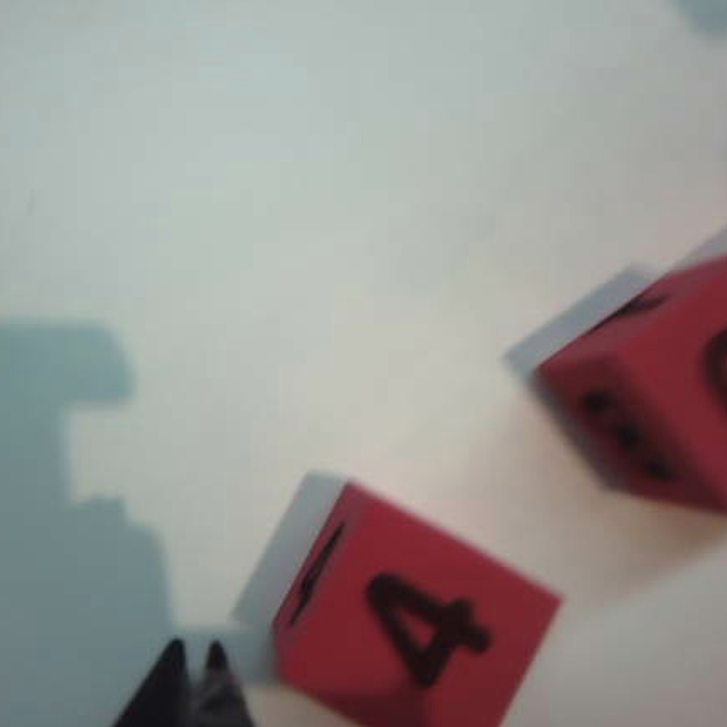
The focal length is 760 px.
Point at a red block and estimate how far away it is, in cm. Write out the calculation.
Location: (405, 630)
Opposite edges: (359, 723), (457, 540)
Span in pixels = sqrt((457 - 359)^2 + (723 - 540)^2) = 208 px
Real span: about 4.8 cm
Depth = focal length * real span / span in pixels = 760 * 4.8 / 208 = 17.5 cm
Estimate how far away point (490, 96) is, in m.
0.246
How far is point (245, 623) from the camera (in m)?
0.230
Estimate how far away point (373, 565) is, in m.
0.183
